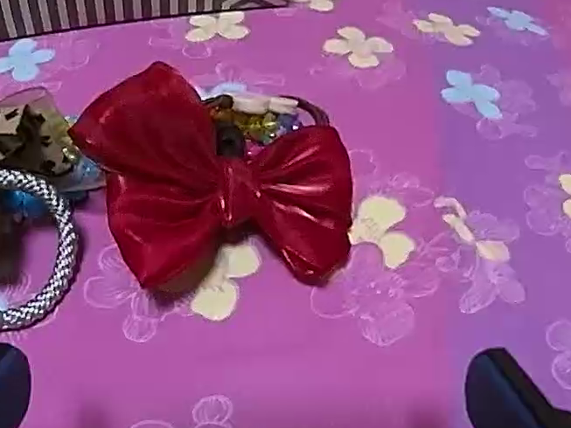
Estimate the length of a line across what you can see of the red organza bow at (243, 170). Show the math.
Real size ~ 9.5 cm
Endpoints: (108, 177), (350, 166)
Size in the image = sqrt((350 - 108)**2 + (177 - 166)**2) = 242 px
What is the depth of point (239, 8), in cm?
31.9
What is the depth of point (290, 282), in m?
0.193
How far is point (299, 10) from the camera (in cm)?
32.5
